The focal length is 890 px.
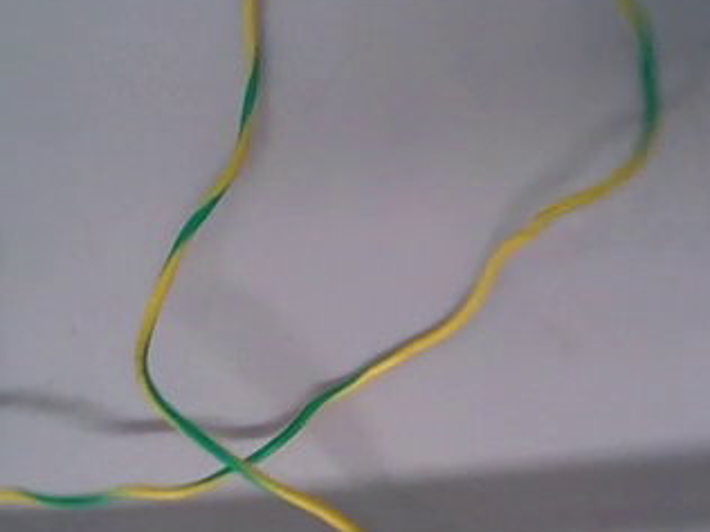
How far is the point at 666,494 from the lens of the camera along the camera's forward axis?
0.184 m

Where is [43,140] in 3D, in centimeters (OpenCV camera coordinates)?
(-8.5, -3.4, 25.4)

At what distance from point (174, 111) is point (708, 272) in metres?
0.141

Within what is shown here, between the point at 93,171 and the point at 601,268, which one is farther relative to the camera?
the point at 93,171

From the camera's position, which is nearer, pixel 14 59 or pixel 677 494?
pixel 677 494

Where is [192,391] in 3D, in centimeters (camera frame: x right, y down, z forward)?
(-4.2, 3.3, 23.1)

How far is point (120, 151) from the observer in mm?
245

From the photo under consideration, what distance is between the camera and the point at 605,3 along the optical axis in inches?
7.83

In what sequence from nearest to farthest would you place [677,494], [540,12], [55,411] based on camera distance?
[677,494]
[540,12]
[55,411]

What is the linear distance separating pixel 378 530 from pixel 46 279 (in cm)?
11.6

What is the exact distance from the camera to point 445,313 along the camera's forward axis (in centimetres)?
20.7

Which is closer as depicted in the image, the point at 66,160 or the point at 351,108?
the point at 351,108

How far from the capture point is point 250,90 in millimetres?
231

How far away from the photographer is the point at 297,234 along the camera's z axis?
0.223m

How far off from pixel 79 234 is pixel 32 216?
0.054ft

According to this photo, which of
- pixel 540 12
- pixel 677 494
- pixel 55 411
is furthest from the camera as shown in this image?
pixel 55 411

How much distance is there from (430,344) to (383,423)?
0.022 m

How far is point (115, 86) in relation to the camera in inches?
9.72

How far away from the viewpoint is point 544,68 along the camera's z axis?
20.3 centimetres

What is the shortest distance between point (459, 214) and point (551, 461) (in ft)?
0.200

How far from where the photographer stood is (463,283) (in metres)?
0.206

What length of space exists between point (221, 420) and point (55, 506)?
0.187ft

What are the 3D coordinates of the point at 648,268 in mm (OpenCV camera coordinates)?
(64, 0, 190)
